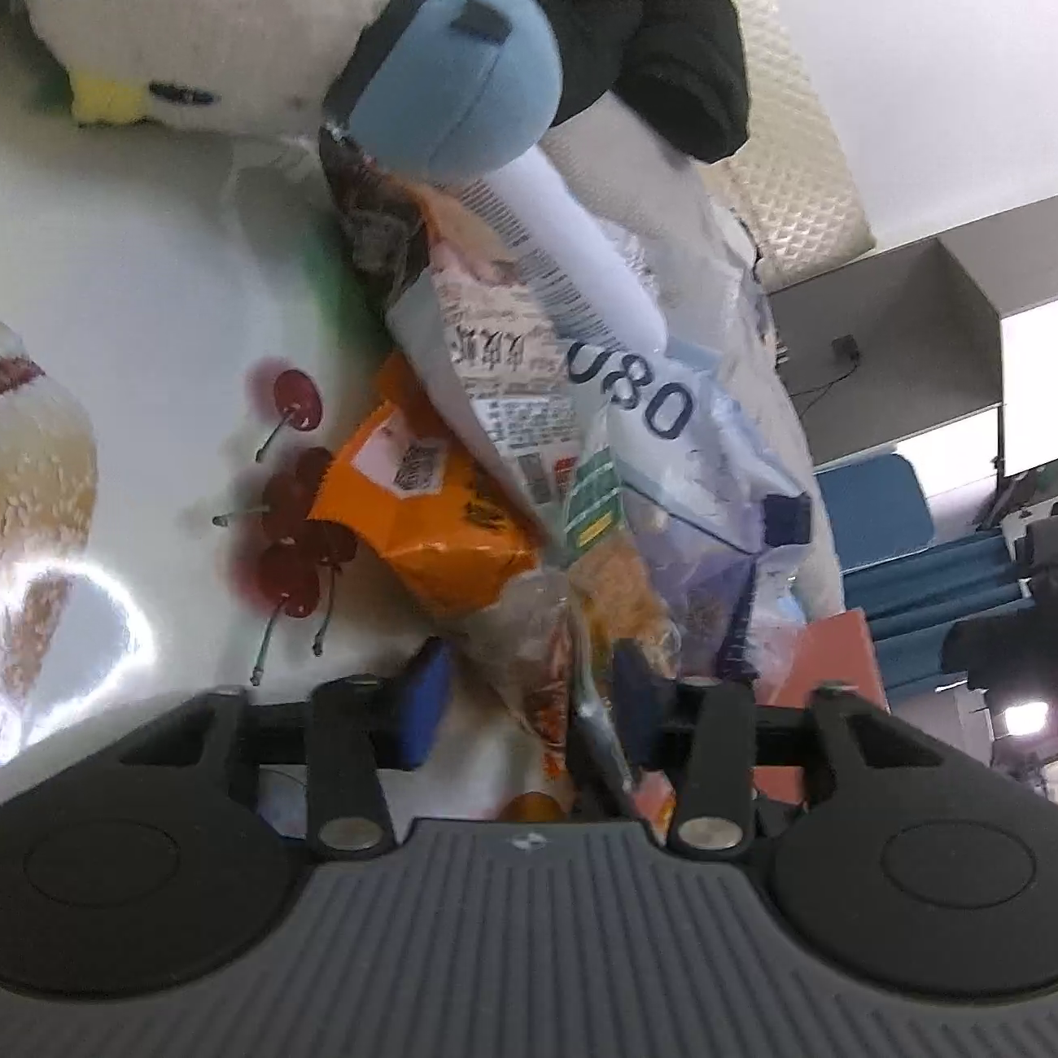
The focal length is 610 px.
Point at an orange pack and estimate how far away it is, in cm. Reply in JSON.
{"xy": [418, 521], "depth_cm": 13.5}
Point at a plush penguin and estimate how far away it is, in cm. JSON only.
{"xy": [288, 58], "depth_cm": 10.4}
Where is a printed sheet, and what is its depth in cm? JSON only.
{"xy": [85, 285], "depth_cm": 10.9}
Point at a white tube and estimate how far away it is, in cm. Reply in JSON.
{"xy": [574, 243], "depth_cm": 27.4}
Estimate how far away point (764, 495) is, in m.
0.287
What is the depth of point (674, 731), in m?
0.098
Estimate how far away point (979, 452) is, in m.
1.677
